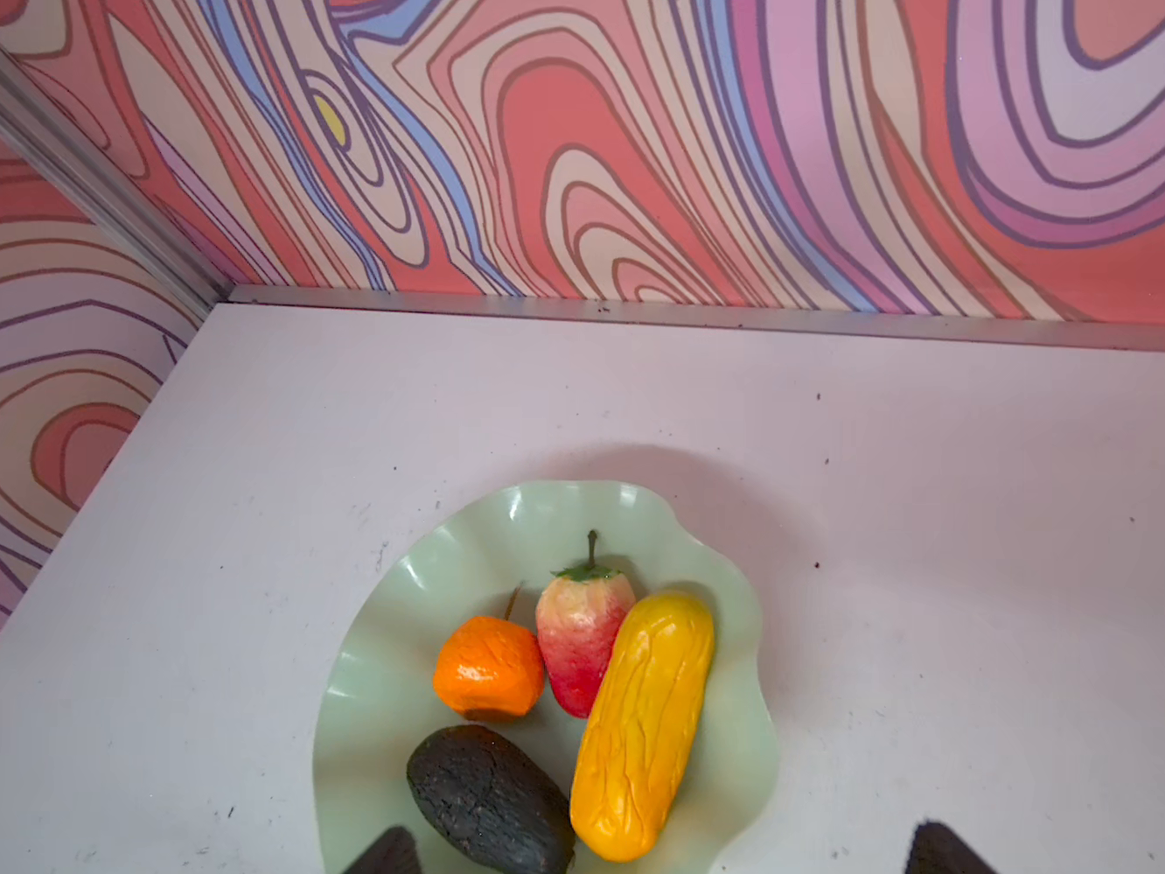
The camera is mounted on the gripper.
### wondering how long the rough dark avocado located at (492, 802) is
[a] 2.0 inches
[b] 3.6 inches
b

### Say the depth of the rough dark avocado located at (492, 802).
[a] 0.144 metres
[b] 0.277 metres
b

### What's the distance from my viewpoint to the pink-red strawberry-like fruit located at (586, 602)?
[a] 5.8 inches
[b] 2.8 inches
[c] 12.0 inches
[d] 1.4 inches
c

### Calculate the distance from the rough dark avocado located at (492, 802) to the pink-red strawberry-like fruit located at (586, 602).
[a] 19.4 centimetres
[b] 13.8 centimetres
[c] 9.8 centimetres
c

